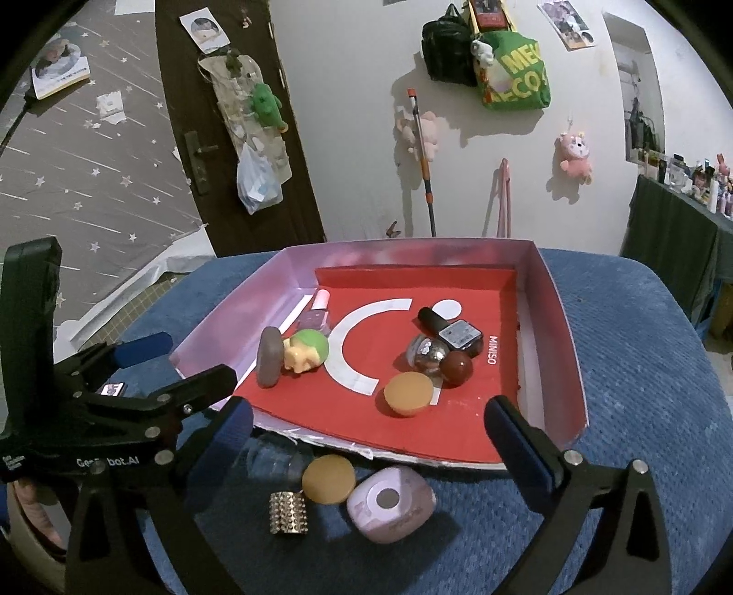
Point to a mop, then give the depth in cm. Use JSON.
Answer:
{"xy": [424, 159], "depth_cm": 111.2}

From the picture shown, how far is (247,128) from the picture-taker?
926 mm

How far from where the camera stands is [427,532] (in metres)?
0.134

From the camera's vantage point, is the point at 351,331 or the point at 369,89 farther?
the point at 369,89

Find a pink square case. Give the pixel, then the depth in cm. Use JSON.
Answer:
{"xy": [390, 503], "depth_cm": 13.7}

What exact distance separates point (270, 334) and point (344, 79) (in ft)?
4.776

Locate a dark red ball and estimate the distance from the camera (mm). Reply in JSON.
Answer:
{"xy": [456, 368], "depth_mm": 208}

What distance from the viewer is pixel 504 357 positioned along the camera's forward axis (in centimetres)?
22.8

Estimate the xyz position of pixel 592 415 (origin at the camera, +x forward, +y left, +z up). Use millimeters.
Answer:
(160, -178, -77)

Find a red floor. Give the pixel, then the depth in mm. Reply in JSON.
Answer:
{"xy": [499, 292], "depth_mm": 292}

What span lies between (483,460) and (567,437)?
0.207ft

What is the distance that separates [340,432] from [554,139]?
146.1 centimetres

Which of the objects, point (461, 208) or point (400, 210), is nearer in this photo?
point (461, 208)

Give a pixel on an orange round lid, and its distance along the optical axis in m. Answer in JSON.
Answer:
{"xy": [329, 479], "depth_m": 0.162}

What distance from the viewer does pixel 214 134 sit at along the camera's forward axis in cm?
81.5

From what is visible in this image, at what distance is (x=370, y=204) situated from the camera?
1488mm

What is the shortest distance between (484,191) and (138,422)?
1482 millimetres

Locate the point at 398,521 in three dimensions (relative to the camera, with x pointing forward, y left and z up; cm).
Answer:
(12.7, -1.7, -11.4)

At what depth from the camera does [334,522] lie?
150 mm

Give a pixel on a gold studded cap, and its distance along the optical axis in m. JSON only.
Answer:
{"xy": [287, 512], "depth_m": 0.141}

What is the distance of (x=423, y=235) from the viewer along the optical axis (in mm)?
1494

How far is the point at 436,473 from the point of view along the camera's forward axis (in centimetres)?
16.5
